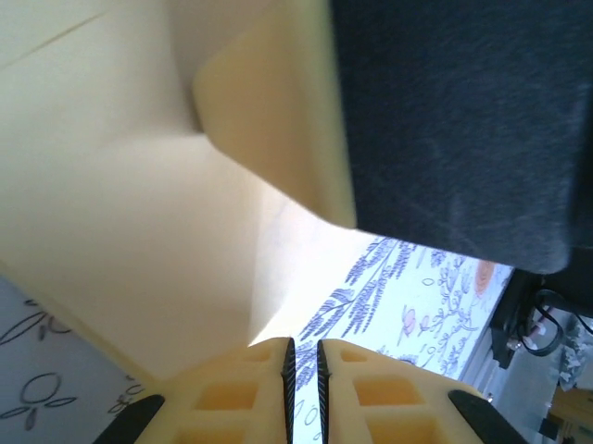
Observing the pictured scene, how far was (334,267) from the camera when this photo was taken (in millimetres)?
122

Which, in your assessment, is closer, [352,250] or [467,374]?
[352,250]

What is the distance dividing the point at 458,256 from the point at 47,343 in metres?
0.194

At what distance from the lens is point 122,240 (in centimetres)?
7.1

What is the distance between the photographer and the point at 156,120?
7.1 centimetres

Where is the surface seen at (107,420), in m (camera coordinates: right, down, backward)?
(-0.040, 0.042, -0.075)

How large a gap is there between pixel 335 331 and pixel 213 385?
0.220 ft

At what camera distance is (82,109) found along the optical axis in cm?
6.2

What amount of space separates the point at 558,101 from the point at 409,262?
0.405ft

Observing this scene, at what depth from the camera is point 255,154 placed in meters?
0.065

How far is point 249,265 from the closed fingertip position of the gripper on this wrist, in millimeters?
28

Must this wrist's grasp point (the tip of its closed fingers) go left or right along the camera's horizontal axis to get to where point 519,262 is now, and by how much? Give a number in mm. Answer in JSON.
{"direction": "right", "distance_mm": 33}

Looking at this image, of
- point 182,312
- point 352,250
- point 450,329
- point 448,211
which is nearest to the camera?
point 448,211

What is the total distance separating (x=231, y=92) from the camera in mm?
62

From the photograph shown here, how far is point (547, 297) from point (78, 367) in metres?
0.367

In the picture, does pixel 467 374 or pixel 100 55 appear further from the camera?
pixel 467 374

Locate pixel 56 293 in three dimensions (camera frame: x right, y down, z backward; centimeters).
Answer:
(-4.4, 1.3, -6.4)

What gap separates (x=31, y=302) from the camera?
2.43 inches

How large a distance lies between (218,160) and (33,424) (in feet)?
0.203

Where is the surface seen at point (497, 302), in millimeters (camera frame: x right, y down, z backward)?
(158, 65, -287)

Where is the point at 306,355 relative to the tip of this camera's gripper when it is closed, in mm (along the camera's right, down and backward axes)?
(0, 10, -26)

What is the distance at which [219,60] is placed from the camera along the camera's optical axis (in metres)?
0.060

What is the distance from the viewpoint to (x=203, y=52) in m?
0.076

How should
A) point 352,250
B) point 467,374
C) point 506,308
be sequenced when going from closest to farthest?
1. point 352,250
2. point 467,374
3. point 506,308

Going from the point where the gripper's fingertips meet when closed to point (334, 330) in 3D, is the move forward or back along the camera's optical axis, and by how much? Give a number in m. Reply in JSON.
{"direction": "forward", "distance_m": 0.035}

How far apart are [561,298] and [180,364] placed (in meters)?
0.343

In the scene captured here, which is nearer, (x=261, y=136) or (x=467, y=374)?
(x=261, y=136)
